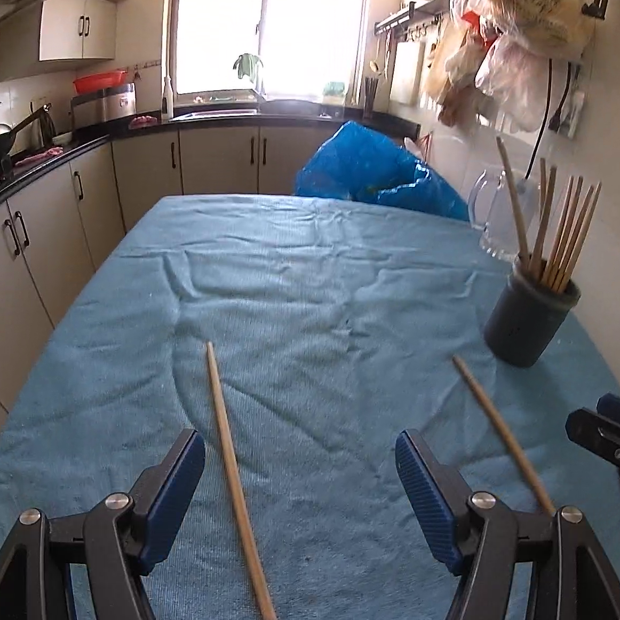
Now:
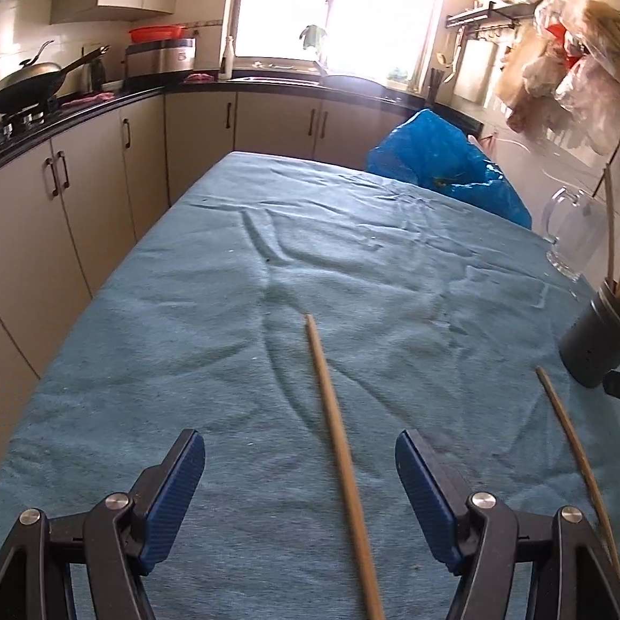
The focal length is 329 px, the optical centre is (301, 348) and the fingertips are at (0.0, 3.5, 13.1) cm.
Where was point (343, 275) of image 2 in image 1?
[247, 301]
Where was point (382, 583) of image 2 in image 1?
[271, 571]
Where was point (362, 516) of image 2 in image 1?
[246, 511]
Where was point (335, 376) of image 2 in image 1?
[229, 392]
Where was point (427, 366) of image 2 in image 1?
[322, 373]
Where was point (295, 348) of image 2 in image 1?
[196, 372]
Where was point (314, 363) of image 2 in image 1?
[210, 384]
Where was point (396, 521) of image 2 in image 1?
[283, 515]
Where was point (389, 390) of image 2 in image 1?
[281, 399]
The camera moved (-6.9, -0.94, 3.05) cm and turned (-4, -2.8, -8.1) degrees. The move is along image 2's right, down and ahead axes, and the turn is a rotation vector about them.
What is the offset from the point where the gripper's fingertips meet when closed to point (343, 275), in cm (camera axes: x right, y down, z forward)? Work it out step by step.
In image 1: (247, 301)
Lens distortion: small
Without the rotation = (247, 301) rotated by (4, 2.8, 8.1) degrees = (272, 272)
Shift in x = 272 - 343 = -71 px
Pixels from centre = 272 - 301 = -29 px
Depth = (focal length · move right - pixels from centre · move ahead) / shift = (329 · (-6.9) - (-29) · 3.05) / (-71) = (-2270.1 - (-88.45)) / (-71) = -2181.65 / (-71) = 30.7 cm
Right of the camera ≈ 4.0 cm
Down from the camera ≈ -7.0 cm
From the fingertips = (right, down, depth) - fingertips = (4.0, -7.0, 30.7) - (0.0, 3.5, 13.1) = (4.0, -10.5, 17.6) cm
Between the fingers? no
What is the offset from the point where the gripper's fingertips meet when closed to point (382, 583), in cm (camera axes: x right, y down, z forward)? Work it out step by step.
In image 1: (271, 571)
Lens distortion: too large to triangulate
Depth by eye ≈ 13.8 cm
Right of the camera ≈ 4.3 cm
Down from the camera ≈ 12.5 cm
From the fingertips = (right, down, depth) - fingertips = (4.3, 12.5, 13.8) - (0.0, 3.5, 13.1) = (4.3, 9.0, 0.7) cm
Between the fingers? no
